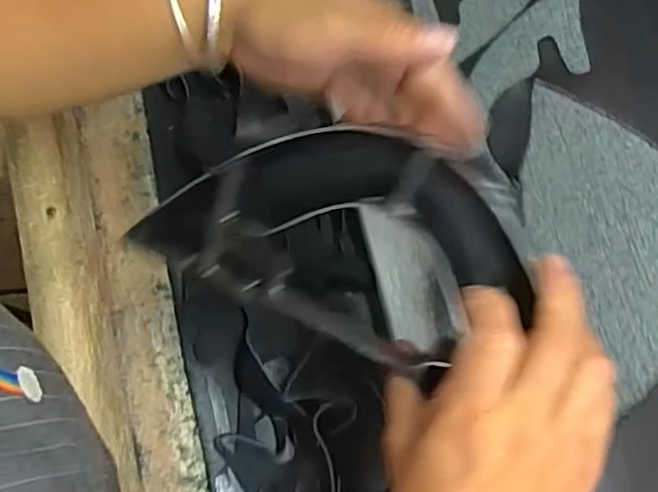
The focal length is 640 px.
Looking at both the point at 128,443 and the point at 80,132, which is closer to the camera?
the point at 128,443

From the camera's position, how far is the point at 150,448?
1.435 feet

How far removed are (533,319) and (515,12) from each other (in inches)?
13.10

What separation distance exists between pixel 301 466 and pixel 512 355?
0.774ft

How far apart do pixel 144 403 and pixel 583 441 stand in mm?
295

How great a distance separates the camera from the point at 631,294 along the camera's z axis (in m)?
0.448

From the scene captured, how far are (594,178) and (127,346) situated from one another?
363 millimetres

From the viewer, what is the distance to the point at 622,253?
0.457 meters

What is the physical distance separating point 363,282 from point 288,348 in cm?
7.4

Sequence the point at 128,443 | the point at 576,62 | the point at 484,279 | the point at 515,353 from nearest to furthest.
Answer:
the point at 515,353, the point at 484,279, the point at 128,443, the point at 576,62

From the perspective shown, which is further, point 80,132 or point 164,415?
point 80,132

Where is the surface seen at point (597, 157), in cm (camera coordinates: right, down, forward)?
(20.4, -6.7, 47.9)

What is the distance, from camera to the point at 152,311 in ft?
1.521

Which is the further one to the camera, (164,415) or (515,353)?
(164,415)

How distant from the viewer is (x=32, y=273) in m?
0.432

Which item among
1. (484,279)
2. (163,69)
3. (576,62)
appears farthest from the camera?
(576,62)

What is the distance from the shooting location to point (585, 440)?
0.270 meters

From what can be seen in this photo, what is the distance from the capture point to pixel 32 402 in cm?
27.4

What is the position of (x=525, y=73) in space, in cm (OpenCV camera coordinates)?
(15.5, -13.6, 50.0)

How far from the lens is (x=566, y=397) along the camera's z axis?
0.865 ft

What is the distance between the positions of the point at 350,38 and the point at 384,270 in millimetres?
190

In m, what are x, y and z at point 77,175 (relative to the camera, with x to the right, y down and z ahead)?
(-0.190, -0.053, 0.497)

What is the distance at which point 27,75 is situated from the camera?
347 mm
